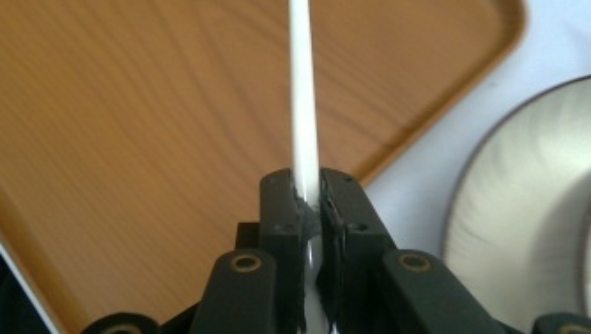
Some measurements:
the wooden tray at pixel (x=119, y=117) camera distance = 19 cm
3D distance between point (x=29, y=110) and point (x=163, y=29) = 8 cm
proximity winner point (x=183, y=271) vs point (x=268, y=242) = Point (x=268, y=242)
